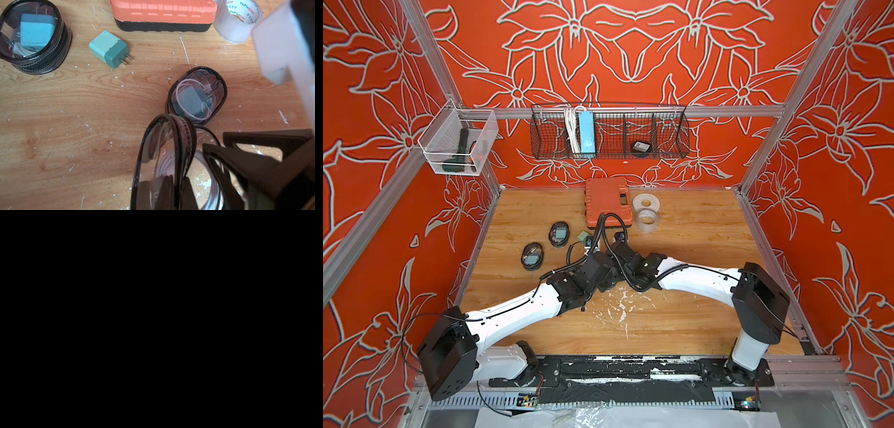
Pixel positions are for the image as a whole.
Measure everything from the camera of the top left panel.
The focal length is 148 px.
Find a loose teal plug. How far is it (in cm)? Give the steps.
Location: (108, 48)
Endpoints: (101, 60), (117, 37)
Apparent span = √((117 − 101)² + (60 − 37)²) = 28 px
True span ≈ 4.4 cm
Depth = focal length × true span ÷ apparent span = 148 × 4.4 ÷ 28 = 23.3 cm
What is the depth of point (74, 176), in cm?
18.8
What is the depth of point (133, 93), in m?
0.243
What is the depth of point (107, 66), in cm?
25.0
